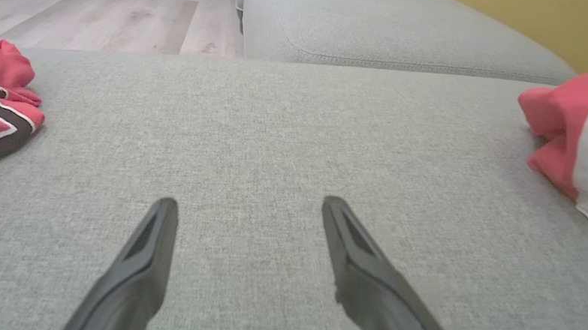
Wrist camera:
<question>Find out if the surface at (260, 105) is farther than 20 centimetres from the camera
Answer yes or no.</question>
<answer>yes</answer>
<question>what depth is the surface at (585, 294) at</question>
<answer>About 18.6 centimetres from the camera.</answer>
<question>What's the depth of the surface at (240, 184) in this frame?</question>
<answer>It's roughly 20.6 centimetres from the lens.</answer>
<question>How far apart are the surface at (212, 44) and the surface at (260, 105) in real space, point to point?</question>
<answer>About 140.3 centimetres.</answer>
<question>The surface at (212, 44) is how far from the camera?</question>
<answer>About 157.2 centimetres from the camera.</answer>
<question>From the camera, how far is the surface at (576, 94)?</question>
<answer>Roughly 22.3 centimetres.</answer>
